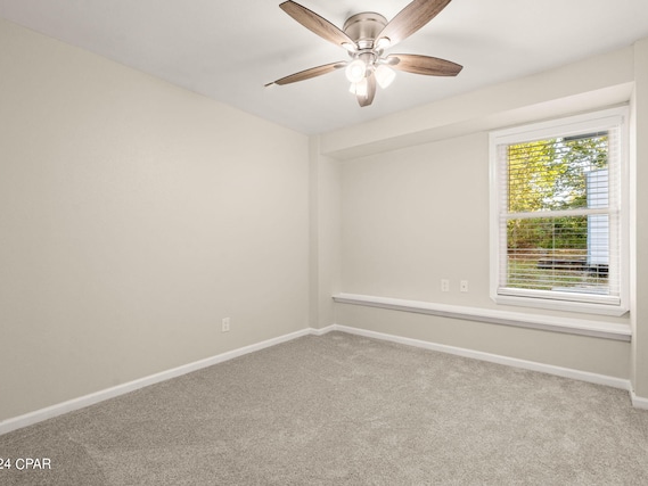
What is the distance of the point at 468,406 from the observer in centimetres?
237

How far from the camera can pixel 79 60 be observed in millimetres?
2415

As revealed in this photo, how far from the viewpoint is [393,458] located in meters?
1.83

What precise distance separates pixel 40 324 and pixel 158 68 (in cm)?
195

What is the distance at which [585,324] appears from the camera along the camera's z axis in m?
2.77

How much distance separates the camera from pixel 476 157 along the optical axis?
11.3 feet

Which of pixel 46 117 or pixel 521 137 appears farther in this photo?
pixel 521 137

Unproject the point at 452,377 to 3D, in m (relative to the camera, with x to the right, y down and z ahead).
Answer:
(1.06, 1.10, 2.87)

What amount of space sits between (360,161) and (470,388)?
280 centimetres

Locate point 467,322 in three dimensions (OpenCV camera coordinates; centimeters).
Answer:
(140, 77, 339)

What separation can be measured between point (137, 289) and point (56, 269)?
537mm

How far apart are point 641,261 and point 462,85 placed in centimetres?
183

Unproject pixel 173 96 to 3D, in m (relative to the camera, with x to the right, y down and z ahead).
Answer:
(-1.23, -1.21, 2.94)

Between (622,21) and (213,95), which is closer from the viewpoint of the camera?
(622,21)

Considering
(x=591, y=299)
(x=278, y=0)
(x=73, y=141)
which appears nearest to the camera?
(x=278, y=0)

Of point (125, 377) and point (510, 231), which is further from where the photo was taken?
point (510, 231)

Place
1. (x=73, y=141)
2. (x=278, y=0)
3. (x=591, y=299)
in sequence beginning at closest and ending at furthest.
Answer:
1. (x=278, y=0)
2. (x=73, y=141)
3. (x=591, y=299)

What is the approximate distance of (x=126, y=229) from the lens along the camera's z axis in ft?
8.75

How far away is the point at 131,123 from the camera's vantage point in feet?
8.83

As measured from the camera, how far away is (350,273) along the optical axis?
4.46 m

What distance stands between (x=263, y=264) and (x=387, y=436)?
2150mm

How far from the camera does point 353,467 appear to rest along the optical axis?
1770mm

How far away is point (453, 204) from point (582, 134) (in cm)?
120
